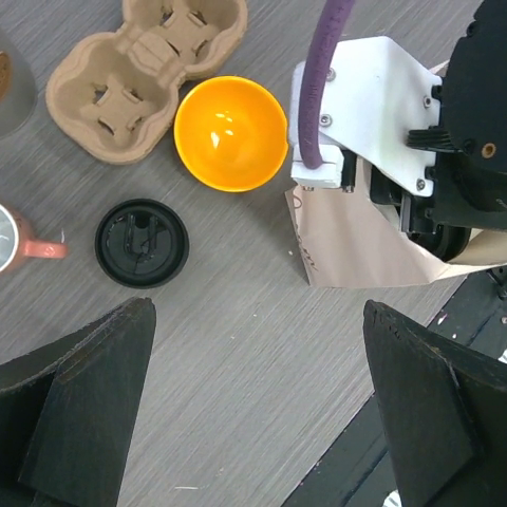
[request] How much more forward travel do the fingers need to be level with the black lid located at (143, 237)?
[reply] 189 mm.
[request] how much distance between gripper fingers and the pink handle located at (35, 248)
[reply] 280 mm.
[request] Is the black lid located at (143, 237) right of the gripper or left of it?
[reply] Left.
